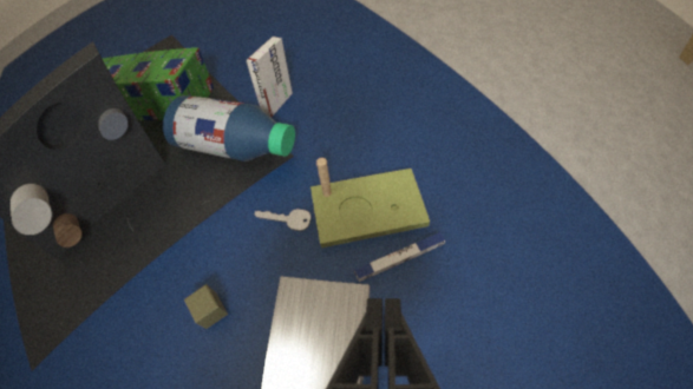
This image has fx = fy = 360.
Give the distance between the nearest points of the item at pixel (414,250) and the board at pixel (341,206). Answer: 1.2 cm.
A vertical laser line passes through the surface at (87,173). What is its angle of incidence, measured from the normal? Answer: 90 degrees.
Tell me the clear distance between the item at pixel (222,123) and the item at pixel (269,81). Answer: 2.1 cm.
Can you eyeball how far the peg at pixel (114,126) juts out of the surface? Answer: 0.9 cm.
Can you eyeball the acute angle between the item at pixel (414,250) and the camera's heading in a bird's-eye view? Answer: 72 degrees.
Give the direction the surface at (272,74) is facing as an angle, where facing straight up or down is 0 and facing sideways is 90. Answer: 90 degrees.
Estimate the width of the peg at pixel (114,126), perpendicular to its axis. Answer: 2.8 cm.
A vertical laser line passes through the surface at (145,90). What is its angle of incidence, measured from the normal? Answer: 90 degrees.
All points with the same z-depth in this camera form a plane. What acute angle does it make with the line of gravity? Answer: 56 degrees.
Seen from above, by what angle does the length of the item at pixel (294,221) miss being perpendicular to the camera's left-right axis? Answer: 73 degrees.
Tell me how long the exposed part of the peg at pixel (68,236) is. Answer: 1.8 cm.
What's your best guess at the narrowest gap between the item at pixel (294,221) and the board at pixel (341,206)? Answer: 0.5 cm.
